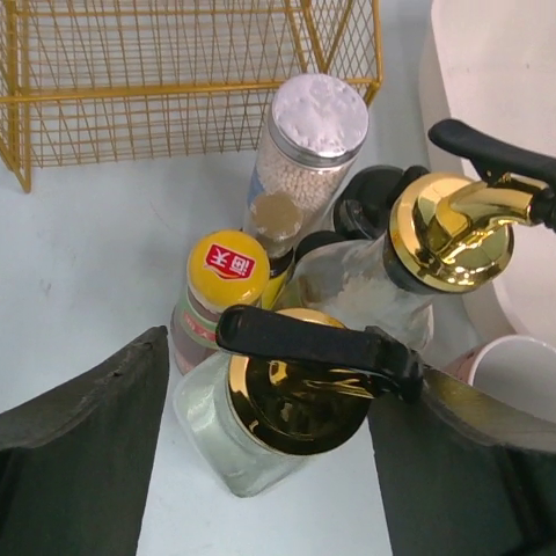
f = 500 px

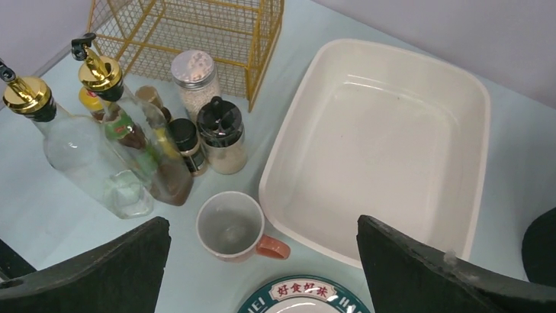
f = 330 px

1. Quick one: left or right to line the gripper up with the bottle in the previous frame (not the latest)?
right
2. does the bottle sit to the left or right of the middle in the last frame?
left
